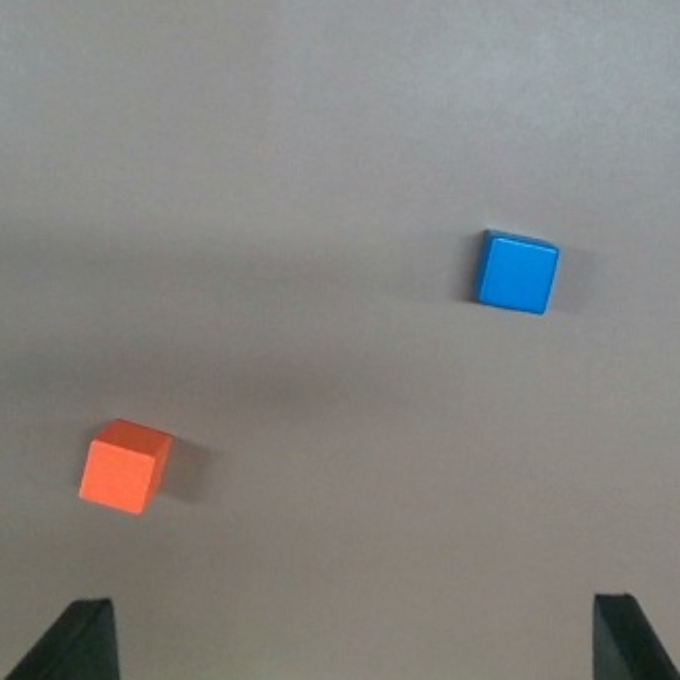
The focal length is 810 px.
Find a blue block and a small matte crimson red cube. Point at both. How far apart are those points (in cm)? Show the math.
Blue block: at (517, 268), depth ≈ 58.2 cm
Small matte crimson red cube: at (126, 457), depth ≈ 60.6 cm
Offset across the image ≈ 32.2 cm
Depth offset = 60.6 - 58.2 = 2.4 cm
Straight-line distance = √(offset across the image² + depth offset²) = √(32.2² + 2.4²) = 32.3 cm
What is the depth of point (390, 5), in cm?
58.7
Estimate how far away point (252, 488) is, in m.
0.665
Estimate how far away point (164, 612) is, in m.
0.688
